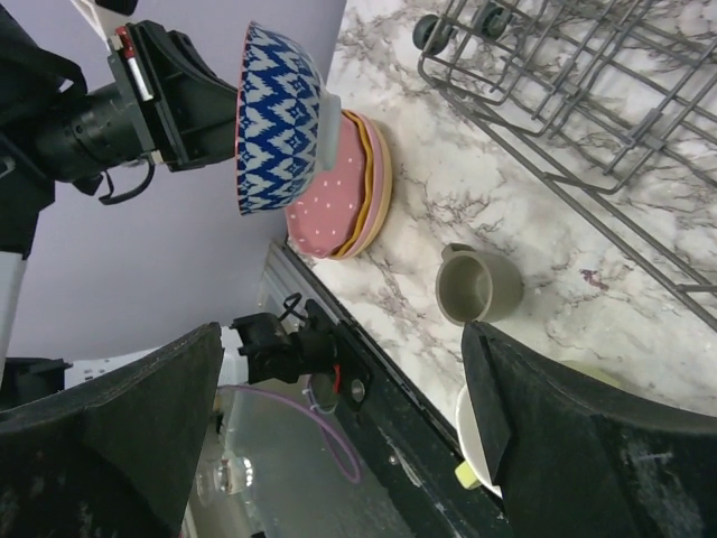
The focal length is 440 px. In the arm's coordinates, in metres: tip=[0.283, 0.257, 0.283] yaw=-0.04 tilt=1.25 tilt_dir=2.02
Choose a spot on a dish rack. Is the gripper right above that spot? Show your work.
Dish rack: at (590, 90)
Where the gripper would land: (670, 322)
Offset right in the picture ≈ -0.035 m
Offset up in the picture ≈ 0.186 m
Picture right, in the arm's axes = (cos(yaw), sin(yaw)) = (cos(-0.04), sin(-0.04)) = (0.999, -0.040)
Picture up, in the arm's axes = (-sin(yaw), cos(yaw)) = (0.040, 0.999)
Move = offset right × picture right + offset up × picture up = -0.035 × (0.999, -0.040) + 0.186 × (0.040, 0.999) = (-0.028, 0.187) m
Goal = tip + move = (0.283, 0.257) + (-0.028, 0.187) = (0.255, 0.444) m
Distance to move = √((-0.028)² + 0.187²) = 0.189 m
Lined up (within 0.02 m)? 0.189 ≥ 0.02, so no
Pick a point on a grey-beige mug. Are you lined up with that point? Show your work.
Grey-beige mug: at (478, 285)
Where the gripper would land: (670, 322)
Offset right in the picture ≈ -0.158 m
Offset up in the picture ≈ 0.040 m
Picture right, in the arm's axes = (cos(yaw), sin(yaw)) = (cos(-0.04), sin(-0.04)) = (0.999, -0.040)
Picture up, in the arm's axes = (-sin(yaw), cos(yaw)) = (0.040, 0.999)
Move = offset right × picture right + offset up × picture up = -0.158 × (0.999, -0.040) + 0.040 × (0.040, 0.999) = (-0.156, 0.046) m
Goal = tip + move = (0.283, 0.257) + (-0.156, 0.046) = (0.127, 0.303) m
Distance to move = √((-0.156)² + 0.046²) = 0.163 m
Lined up (within 0.02 m)? 0.163 ≥ 0.02, so no
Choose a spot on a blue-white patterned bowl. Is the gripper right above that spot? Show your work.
Blue-white patterned bowl: at (287, 114)
Where the gripper would land: (670, 322)
Offset right in the picture ≈ -0.077 m
Offset up in the picture ≈ 0.113 m
Picture right, in the arm's axes = (cos(yaw), sin(yaw)) = (cos(-0.04), sin(-0.04)) = (0.999, -0.040)
Picture up, in the arm's axes = (-sin(yaw), cos(yaw)) = (0.040, 0.999)
Move = offset right × picture right + offset up × picture up = -0.077 × (0.999, -0.040) + 0.113 × (0.040, 0.999) = (-0.072, 0.116) m
Goal = tip + move = (0.283, 0.257) + (-0.072, 0.116) = (0.211, 0.373) m
Distance to move = √((-0.072)² + 0.116²) = 0.137 m
Lined up (within 0.02 m)? 0.137 ≥ 0.02, so no
